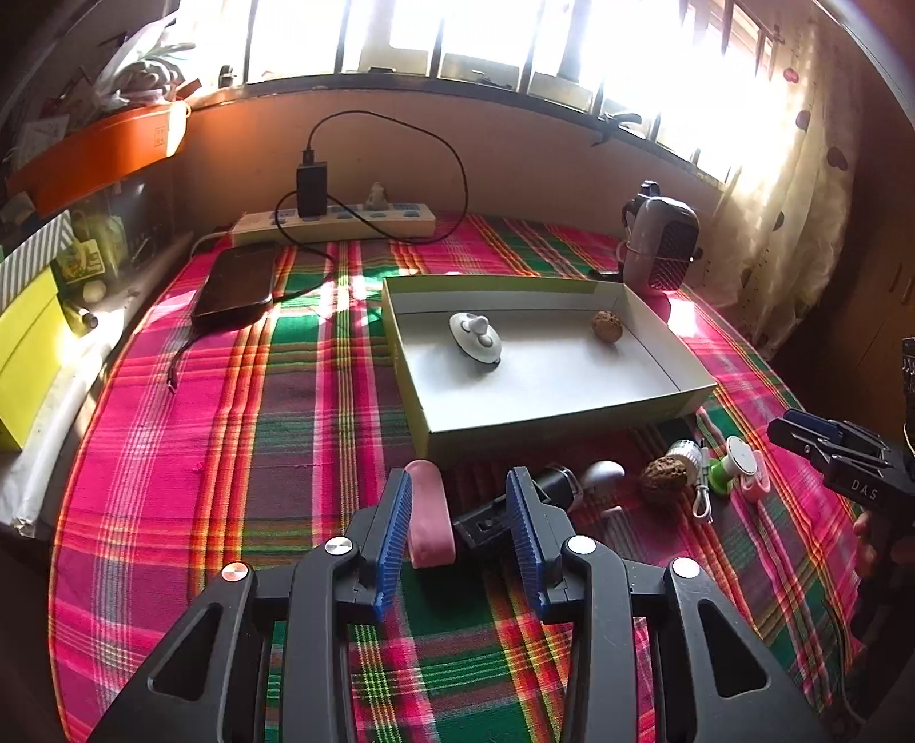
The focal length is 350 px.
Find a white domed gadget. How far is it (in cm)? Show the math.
Position in the image: (472, 331)
Opposite edges: (459, 312), (495, 364)
Size in pixels = √((495 - 459)² + (364 - 312)²) = 63 px
Actual size ≈ 4.5 cm
Distance = focal length × actual size / size in pixels = 350 × 4.5 / 63 = 25.0 cm
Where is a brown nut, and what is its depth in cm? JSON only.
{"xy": [608, 328], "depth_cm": 28.5}
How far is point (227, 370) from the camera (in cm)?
20.8
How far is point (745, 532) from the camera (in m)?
0.17
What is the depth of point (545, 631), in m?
0.13
